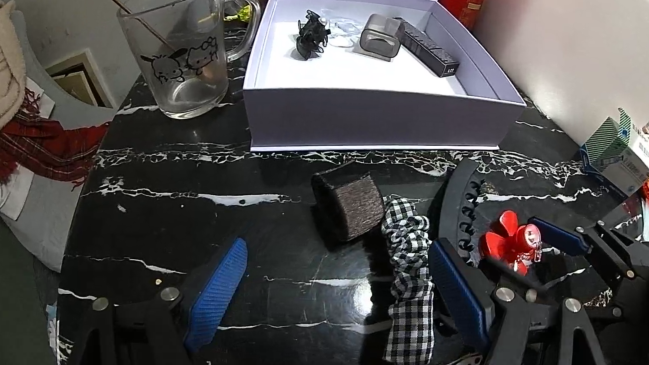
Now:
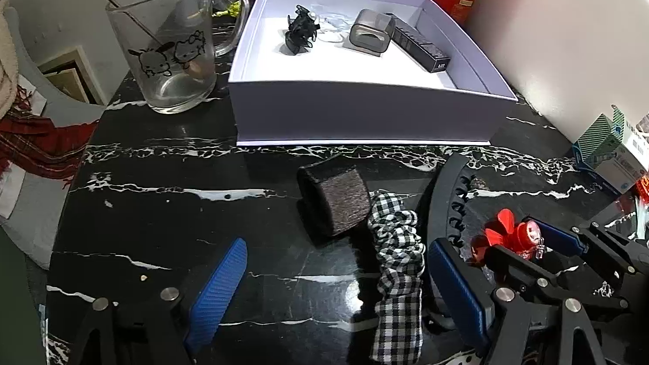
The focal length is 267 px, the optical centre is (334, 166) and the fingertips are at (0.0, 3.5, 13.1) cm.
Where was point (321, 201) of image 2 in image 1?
[335, 207]
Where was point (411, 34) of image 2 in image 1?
[420, 39]
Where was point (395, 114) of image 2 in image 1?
[407, 121]
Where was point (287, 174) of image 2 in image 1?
[301, 180]
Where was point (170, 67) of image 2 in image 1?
[182, 73]
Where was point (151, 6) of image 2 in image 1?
[163, 12]
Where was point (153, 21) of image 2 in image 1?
[164, 26]
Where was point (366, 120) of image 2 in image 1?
[379, 127]
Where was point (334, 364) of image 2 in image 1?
out of view
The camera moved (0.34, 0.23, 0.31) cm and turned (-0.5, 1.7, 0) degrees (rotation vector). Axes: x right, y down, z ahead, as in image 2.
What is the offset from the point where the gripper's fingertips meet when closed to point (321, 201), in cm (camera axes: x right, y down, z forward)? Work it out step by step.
Same point in image 1: (335, 207)
Lens distortion: small
With the camera's turn undone = (335, 207) rotated by (0.5, -1.7, 0) degrees = (327, 205)
Disparity in x = 327 − 321 = 6 px, too small to triangulate
Depth by eye ≈ 13.6 cm
Right of the camera = (x − centre x) × depth / focal length = (321 − 334) × 13.6 / 267 = -0.7 cm
Down from the camera = (y − centre y) × depth / focal length = (201 − 166) × 13.6 / 267 = 1.8 cm
Offset = (right, down, depth) − fingertips = (-0.7, 1.8, 13.6) − (0.0, 3.5, 13.1) = (-0.7, -1.7, 0.5) cm
If I closed now, would that point be between the fingertips? maybe
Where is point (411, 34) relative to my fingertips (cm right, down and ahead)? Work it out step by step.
Same point in image 1: (420, 39)
Lens distortion: too large to triangulate
Depth by eye ≈ 28.8 cm
Right of the camera ≈ 9.3 cm
Down from the camera ≈ -16.1 cm
Offset = (right, down, depth) − fingertips = (9.3, -16.1, 28.8) − (0.0, 3.5, 13.1) = (9.3, -19.6, 15.7) cm
If I closed now, would that point be between the fingertips? no
